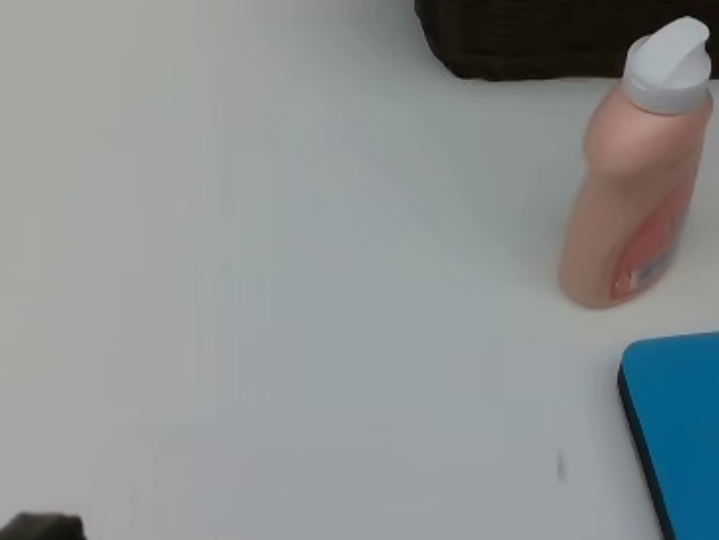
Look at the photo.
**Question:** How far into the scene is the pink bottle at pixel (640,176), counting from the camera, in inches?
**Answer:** Approximately 16 in.

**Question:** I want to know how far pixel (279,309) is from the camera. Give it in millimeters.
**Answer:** 468 mm, roughly.

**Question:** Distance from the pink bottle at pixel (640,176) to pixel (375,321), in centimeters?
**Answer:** Roughly 12 cm in a straight line.

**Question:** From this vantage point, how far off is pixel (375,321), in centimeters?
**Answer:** I'd estimate 47 cm.

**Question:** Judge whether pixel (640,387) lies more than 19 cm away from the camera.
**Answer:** yes

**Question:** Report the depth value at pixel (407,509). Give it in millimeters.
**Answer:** Roughly 416 mm.

